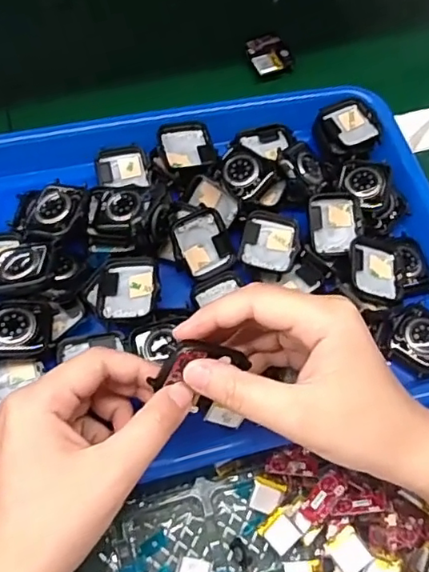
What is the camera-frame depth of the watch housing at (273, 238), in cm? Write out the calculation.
Edge pixels: (242, 234), (299, 249)
Actual size parallel to the image plane ≈ 3.9 cm
Apparent size = √((299 − 242)² + (249 − 234)²) = 59 px
Focal length ≈ 570 px
Depth = focal length × actual size ÷ apparent size = 570 × 3.9 ÷ 59 = 37.7 cm
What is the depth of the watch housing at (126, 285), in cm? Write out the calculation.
Edge pixels: (86, 289), (158, 289)
Actual size parallel to the image plane ≈ 4.5 cm
Apparent size = 158 − 86 = 72 px
Depth = focal length × actual size ÷ apparent size = 570 × 4.5 ÷ 72 = 35.6 cm
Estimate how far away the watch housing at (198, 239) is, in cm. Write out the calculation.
Edge pixels: (188, 214), (214, 273)
Actual size parallel to the image plane ≈ 4.2 cm
Apparent size = √((214 − 188)² + (273 − 214)²) = 64 px
Depth = focal length × actual size ÷ apparent size = 570 × 4.2 ÷ 64 = 37.4 cm
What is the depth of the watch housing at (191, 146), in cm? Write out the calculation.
Edge pixels: (159, 150), (216, 150)
Actual size parallel to the image plane ≈ 3.9 cm
Apparent size = 216 − 159 = 57 px
Depth = focal length × actual size ÷ apparent size = 570 × 3.9 ÷ 57 = 39.0 cm
